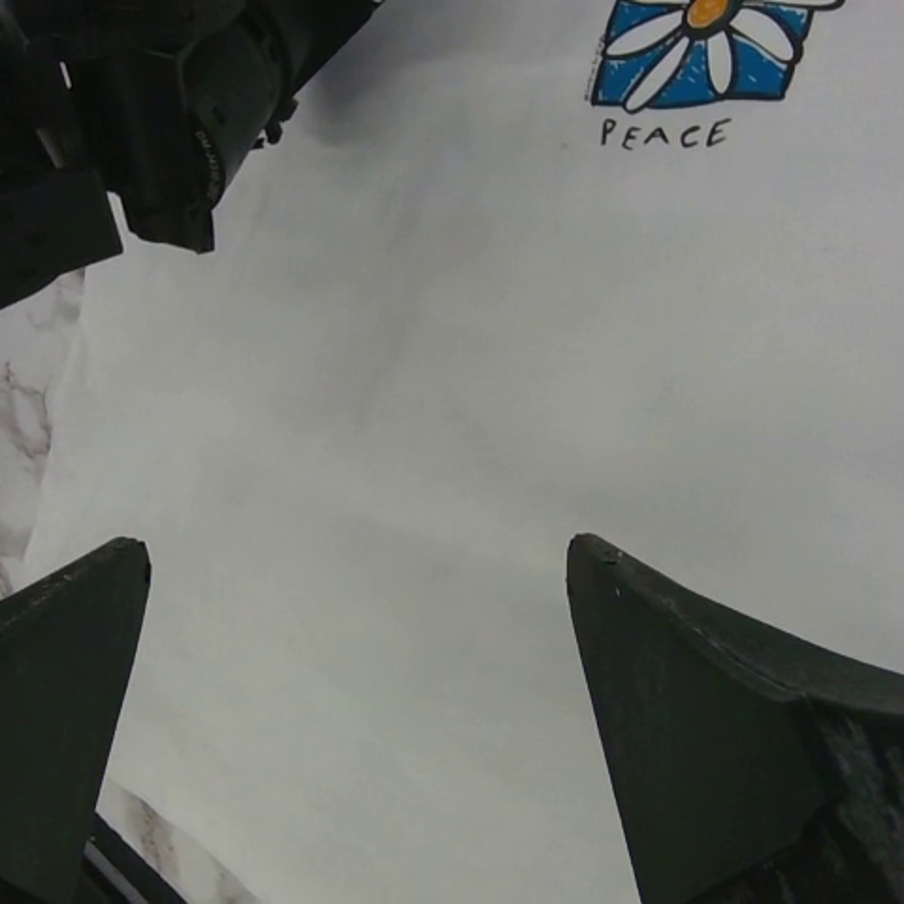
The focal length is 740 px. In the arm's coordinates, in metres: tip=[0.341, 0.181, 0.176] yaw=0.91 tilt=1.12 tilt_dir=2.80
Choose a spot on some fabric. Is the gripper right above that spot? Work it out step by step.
Fabric: pixel (624, 272)
Going straight down, the gripper lands at: (594, 559)
Error right in the picture ~ 0.019 m
Error up in the picture ~ 0.109 m
Picture right, in the arm's axes = (cos(yaw), sin(yaw)) = (cos(0.91), sin(0.91)) = (0.614, 0.790)
Picture up, in the arm's axes = (-sin(yaw), cos(yaw)) = (-0.790, 0.614)
Move = error right * picture right + error up * picture up = 0.019 * (0.614, 0.790) + 0.109 * (-0.790, 0.614) = (-0.074, 0.082) m
Target = tip + move = (0.341, 0.181) + (-0.074, 0.082) = (0.267, 0.263) m
Length of the move = sqrt((-0.074)**2 + 0.082**2) = 0.110 m
Lined up (within 0.02 m)? 0.110 >= 0.02, so no
